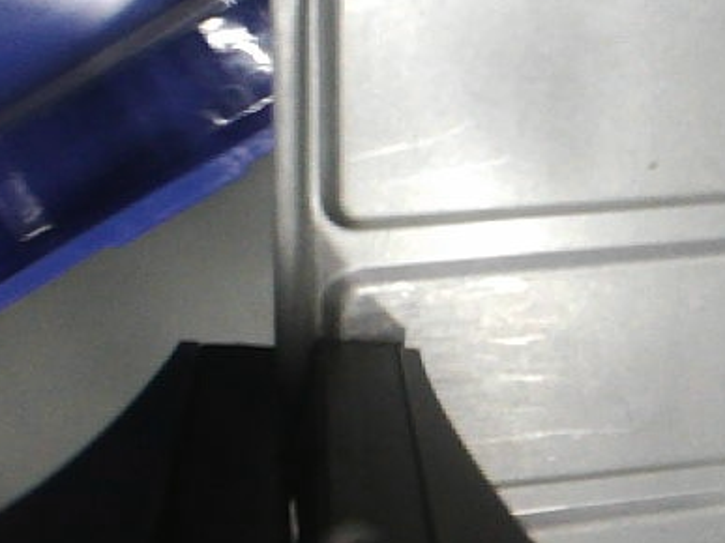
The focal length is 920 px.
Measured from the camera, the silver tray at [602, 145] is 134 millimeters away.
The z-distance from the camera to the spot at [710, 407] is 152 millimeters.
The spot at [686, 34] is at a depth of 131 millimeters.
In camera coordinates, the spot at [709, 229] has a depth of 142 millimeters.
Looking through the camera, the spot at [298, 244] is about 116 millimeters away.
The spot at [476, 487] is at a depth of 86 millimeters.
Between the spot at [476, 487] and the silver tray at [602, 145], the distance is 65 millimeters.
